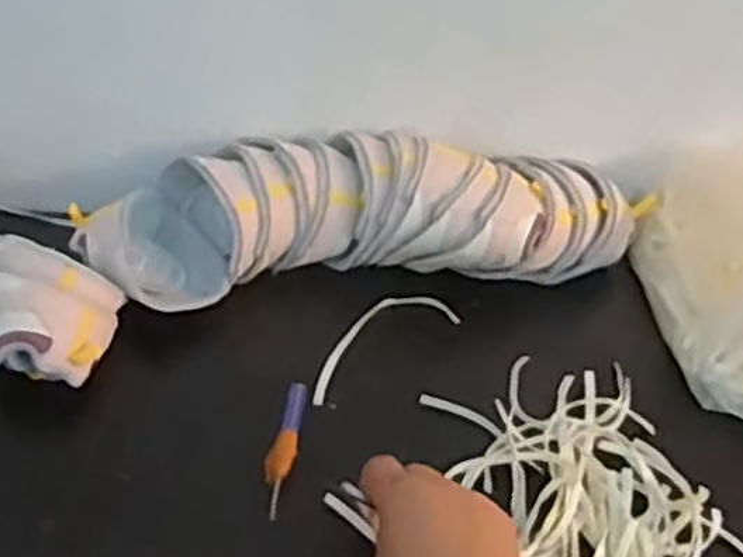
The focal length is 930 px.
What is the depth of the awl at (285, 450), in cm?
66.2
